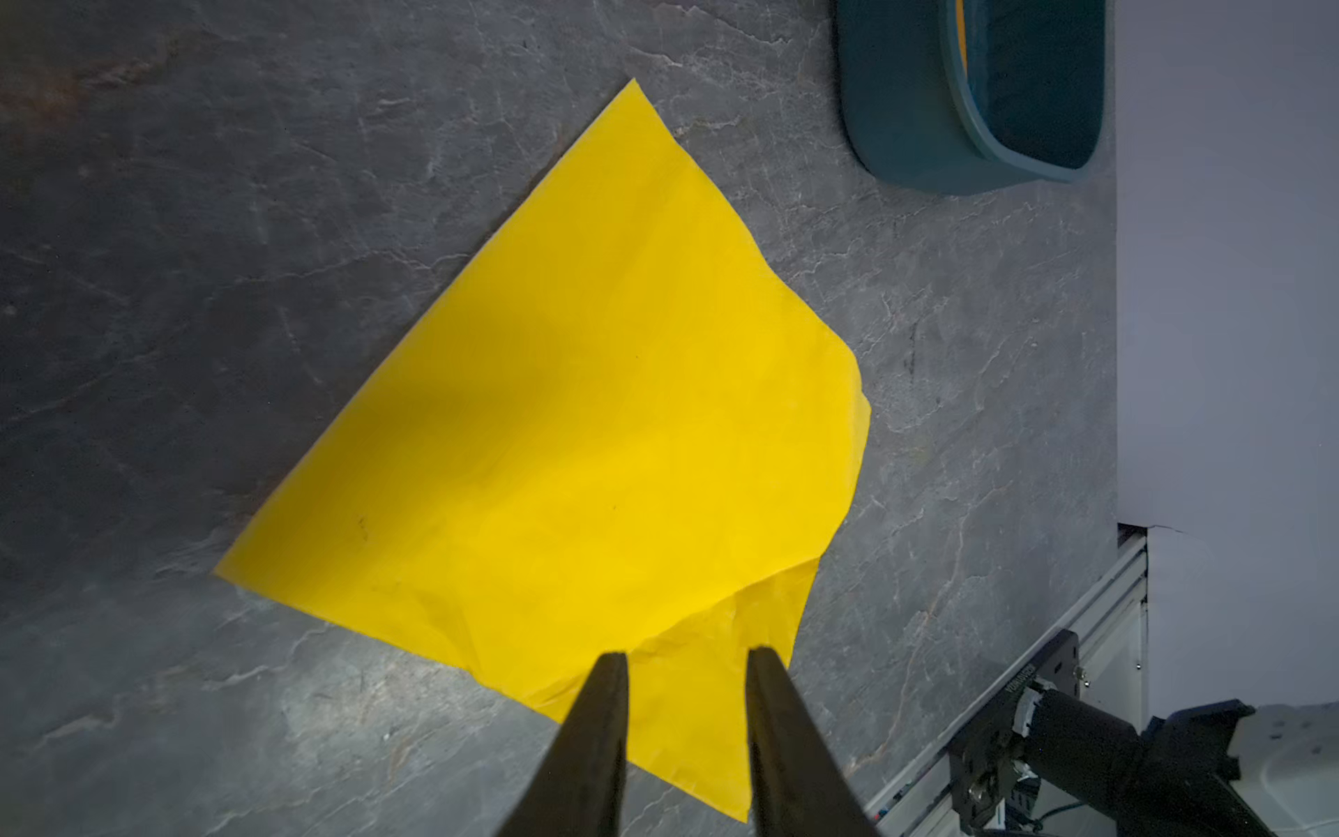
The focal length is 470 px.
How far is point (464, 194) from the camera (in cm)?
15.7
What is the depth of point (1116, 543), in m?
0.498
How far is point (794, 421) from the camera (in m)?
0.231
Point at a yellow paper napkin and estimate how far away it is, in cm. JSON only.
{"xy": [579, 434], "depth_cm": 17.7}
